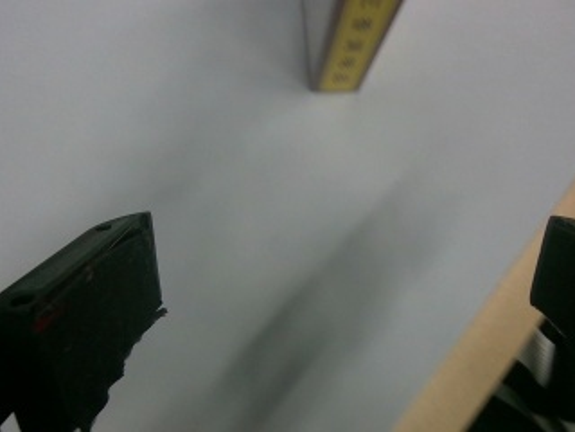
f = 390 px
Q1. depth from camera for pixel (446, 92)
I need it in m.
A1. 0.185 metres

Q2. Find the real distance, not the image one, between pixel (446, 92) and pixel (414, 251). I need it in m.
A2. 0.080 metres

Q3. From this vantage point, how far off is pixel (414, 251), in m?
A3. 0.169 metres

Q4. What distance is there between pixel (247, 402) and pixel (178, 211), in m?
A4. 0.082 metres

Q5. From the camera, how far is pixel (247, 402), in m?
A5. 0.154 metres

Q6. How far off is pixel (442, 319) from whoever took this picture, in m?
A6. 0.164 metres

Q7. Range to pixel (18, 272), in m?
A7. 0.160 metres

